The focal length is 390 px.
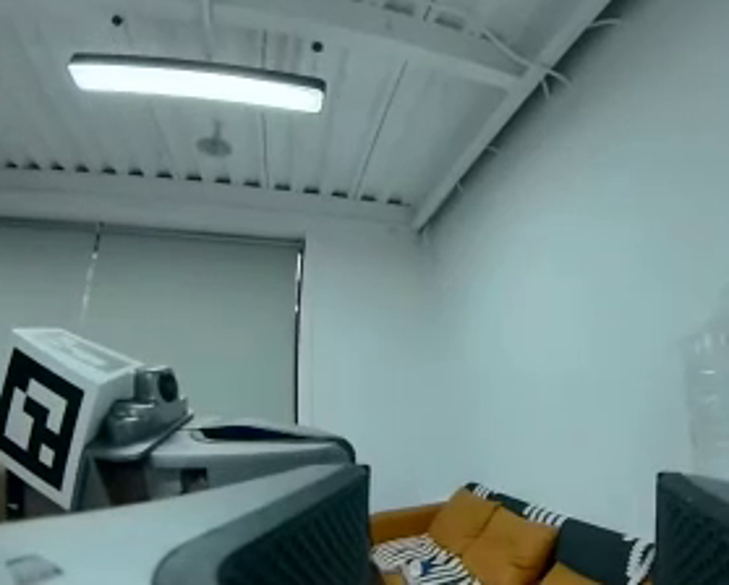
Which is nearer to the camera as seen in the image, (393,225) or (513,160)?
(513,160)

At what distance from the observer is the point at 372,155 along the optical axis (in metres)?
2.93

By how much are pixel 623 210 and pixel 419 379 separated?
2290mm

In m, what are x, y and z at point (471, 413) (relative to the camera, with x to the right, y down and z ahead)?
(0.679, 0.822, 2.526)

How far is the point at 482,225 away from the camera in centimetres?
253.8

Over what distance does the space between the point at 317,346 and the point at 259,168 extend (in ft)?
4.81

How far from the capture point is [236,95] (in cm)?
182.1

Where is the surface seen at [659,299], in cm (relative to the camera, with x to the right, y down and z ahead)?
(97.0, 2.7, 106.9)

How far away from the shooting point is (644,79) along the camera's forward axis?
1.15 metres

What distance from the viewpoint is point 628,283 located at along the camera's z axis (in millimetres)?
1222

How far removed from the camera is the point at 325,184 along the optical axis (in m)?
3.39

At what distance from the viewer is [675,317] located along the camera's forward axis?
1.00 m

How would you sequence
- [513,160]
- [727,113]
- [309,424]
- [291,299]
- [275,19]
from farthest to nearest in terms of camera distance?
[291,299]
[309,424]
[513,160]
[275,19]
[727,113]

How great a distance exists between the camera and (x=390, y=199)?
3605 millimetres

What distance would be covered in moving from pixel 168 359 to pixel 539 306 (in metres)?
3.00

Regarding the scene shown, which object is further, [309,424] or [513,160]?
[309,424]

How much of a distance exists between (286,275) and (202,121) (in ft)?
4.81

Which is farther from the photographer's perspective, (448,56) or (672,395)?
(448,56)

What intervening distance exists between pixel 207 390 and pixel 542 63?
3336mm

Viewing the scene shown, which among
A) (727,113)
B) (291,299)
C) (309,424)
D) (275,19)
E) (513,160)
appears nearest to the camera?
(727,113)

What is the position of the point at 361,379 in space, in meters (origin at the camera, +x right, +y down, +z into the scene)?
(-0.035, 0.692, 3.203)

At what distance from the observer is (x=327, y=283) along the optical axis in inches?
135.04

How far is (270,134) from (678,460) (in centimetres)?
294.9
